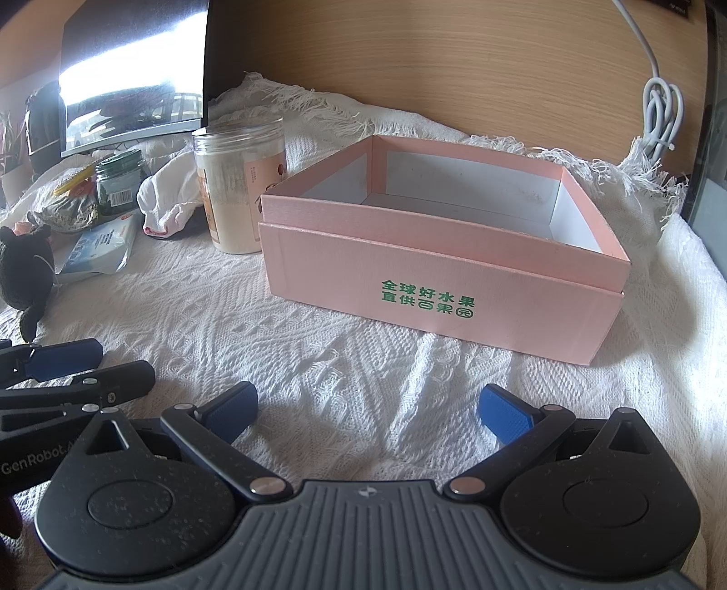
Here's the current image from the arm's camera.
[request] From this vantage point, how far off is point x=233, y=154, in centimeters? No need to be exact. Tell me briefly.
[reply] Point x=233, y=154 sits 20 cm from the camera.
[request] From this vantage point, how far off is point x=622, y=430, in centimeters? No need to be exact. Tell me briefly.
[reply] Point x=622, y=430 sits 7 cm from the camera.
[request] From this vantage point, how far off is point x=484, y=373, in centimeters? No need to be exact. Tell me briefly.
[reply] Point x=484, y=373 sits 16 cm from the camera.
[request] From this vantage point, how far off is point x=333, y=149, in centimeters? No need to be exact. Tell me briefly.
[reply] Point x=333, y=149 sits 34 cm from the camera.
